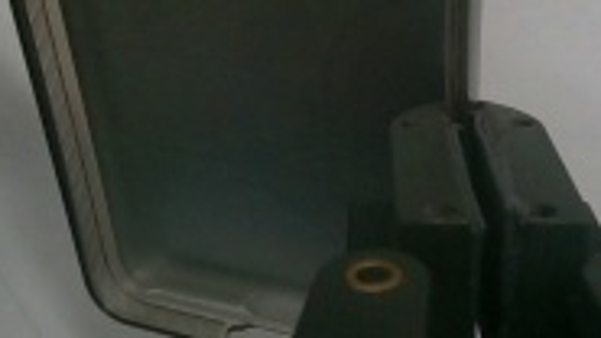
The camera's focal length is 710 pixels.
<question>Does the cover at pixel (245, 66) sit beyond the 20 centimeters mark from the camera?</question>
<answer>no</answer>
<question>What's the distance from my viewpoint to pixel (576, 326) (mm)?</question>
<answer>69</answer>
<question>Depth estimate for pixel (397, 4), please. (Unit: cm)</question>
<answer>10</answer>
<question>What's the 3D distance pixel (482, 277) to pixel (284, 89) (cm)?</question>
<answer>5</answer>
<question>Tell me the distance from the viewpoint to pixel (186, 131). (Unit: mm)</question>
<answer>136</answer>
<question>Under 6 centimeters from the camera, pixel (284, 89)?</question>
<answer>no</answer>
